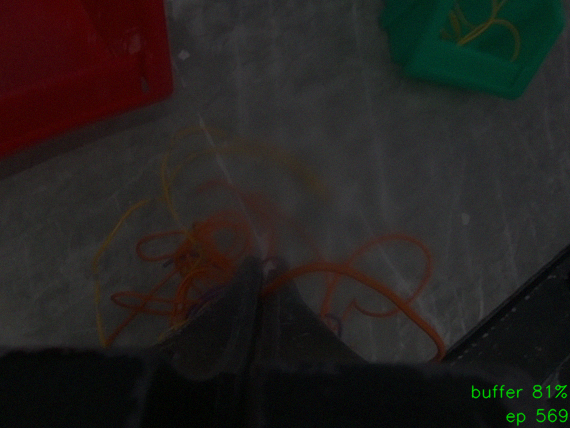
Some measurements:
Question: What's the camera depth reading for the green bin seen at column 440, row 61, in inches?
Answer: Around 13.6 inches.

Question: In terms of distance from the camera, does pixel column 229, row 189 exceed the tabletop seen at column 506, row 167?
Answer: No.

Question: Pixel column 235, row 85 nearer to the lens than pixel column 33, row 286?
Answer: No.

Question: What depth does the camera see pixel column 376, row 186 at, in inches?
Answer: Around 13.5 inches.

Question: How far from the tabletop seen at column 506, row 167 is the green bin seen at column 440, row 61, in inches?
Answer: Around 5.0 inches.

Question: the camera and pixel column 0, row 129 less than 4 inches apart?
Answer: No.

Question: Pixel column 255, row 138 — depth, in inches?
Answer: Around 12.0 inches.

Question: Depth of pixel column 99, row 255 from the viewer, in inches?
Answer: Around 9.7 inches.

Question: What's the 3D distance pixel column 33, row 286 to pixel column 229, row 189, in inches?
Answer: Around 4.6 inches.

